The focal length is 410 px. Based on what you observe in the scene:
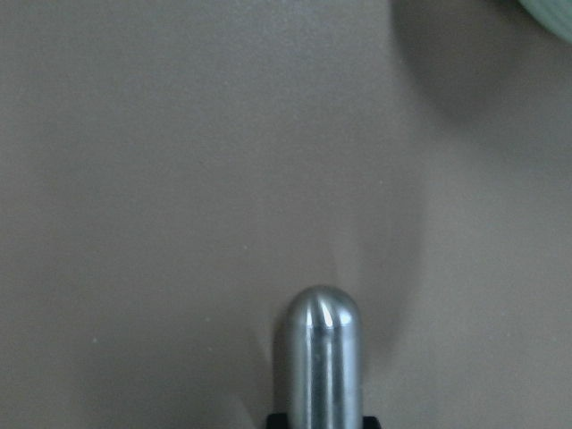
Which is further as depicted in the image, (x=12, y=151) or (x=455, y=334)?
(x=455, y=334)

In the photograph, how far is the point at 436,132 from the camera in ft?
0.486

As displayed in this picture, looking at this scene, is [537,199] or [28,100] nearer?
[28,100]

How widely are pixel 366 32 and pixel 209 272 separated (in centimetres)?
9.9

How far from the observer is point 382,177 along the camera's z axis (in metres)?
0.148

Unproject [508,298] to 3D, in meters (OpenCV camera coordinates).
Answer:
(0.086, 0.033, 0.159)

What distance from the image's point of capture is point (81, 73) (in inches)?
5.26

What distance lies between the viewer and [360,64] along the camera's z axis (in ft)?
0.467

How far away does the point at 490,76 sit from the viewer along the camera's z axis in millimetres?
147

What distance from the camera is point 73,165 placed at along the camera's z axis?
0.450 ft

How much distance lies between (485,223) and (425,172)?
0.031 m

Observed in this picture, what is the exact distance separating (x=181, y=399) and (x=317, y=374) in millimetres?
53

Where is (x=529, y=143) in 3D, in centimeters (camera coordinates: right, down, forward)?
(8.9, -2.6, 15.2)

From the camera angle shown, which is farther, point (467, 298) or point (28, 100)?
point (467, 298)

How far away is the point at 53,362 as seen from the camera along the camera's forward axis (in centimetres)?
14.5

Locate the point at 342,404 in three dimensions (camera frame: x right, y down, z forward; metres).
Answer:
(0.018, 0.063, 0.137)

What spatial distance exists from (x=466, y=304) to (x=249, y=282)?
8.3cm

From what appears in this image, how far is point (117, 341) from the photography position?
14.6 cm

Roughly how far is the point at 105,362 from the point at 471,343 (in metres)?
0.137

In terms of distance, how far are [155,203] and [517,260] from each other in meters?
0.136

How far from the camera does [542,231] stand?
157 millimetres
